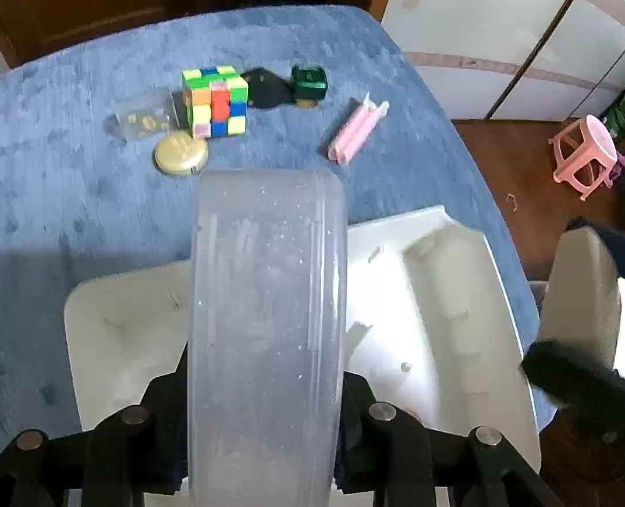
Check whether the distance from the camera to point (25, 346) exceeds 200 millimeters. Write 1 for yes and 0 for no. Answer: 1
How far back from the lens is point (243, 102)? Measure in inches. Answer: 12.6 inches
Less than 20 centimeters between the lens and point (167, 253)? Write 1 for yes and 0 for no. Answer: 0
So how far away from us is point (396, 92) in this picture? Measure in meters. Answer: 0.426 meters
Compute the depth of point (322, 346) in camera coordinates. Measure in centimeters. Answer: 7.0 centimeters
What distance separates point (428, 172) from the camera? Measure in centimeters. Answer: 38.7 centimeters
